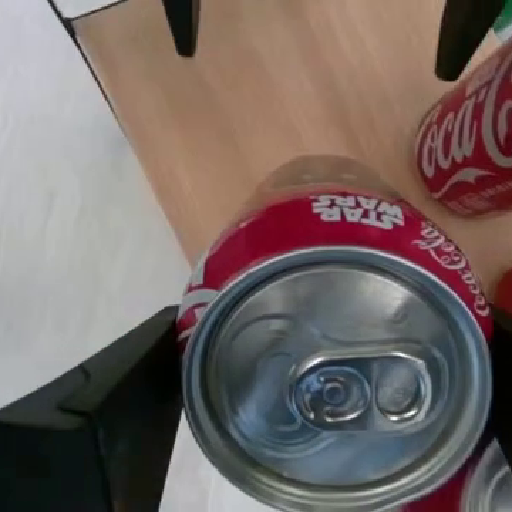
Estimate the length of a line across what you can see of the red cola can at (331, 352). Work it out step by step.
True span ~ 6.2 cm
Edges: (211, 248), (461, 465)
Apparent span = sqrt((461 - 211)**2 + (465 - 248)**2) = 331 px
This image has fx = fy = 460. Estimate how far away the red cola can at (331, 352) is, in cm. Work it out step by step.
Distance from the camera = focal length * true span / apparent span = 460 * 6.2 / 331 = 8.6 cm
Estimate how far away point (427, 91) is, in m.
0.244
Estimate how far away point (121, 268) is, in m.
0.352
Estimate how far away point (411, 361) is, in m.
0.082
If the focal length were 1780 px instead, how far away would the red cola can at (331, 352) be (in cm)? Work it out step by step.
Distance from the camera = focal length * true span / apparent span = 1780 * 6.2 / 331 = 33.3 cm
